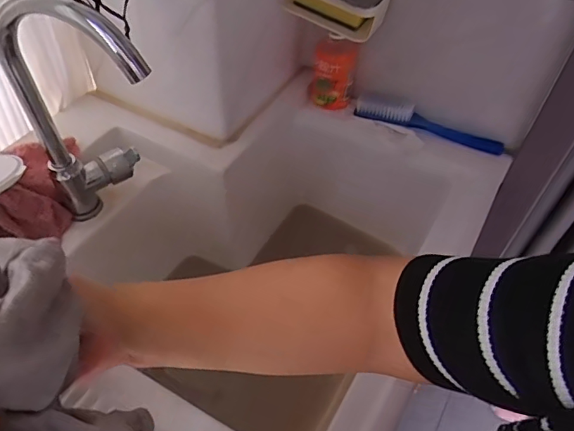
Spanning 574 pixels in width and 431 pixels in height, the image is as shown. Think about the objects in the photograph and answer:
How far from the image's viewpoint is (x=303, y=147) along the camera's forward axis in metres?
0.835

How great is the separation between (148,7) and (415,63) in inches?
15.67

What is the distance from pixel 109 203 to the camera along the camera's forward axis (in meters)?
0.697

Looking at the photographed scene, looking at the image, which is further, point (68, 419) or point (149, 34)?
point (149, 34)

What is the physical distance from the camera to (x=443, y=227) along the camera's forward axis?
78.4cm

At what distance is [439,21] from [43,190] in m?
0.579

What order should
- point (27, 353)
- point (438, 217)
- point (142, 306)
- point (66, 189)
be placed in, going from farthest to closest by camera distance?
1. point (438, 217)
2. point (66, 189)
3. point (142, 306)
4. point (27, 353)

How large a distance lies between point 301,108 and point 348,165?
0.126 meters

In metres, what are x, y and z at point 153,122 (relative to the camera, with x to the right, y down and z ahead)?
(-0.204, -0.142, 0.721)

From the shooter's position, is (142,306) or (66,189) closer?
(142,306)

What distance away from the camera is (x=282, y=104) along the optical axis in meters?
0.782

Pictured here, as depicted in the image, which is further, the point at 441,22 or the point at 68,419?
the point at 441,22

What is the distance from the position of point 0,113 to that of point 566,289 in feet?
2.269

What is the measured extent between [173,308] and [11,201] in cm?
33.6

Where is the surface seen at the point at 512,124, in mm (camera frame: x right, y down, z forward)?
(329, -132, 689)

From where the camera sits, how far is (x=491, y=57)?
0.641 m

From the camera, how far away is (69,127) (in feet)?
2.450

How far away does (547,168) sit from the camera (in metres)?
0.728

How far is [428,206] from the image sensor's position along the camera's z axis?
0.771 meters

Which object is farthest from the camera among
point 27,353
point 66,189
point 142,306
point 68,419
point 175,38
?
point 175,38

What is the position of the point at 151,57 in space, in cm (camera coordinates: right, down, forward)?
(-21.3, -24.8, 74.3)

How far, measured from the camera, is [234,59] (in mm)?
721

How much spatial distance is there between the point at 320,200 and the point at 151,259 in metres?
0.321
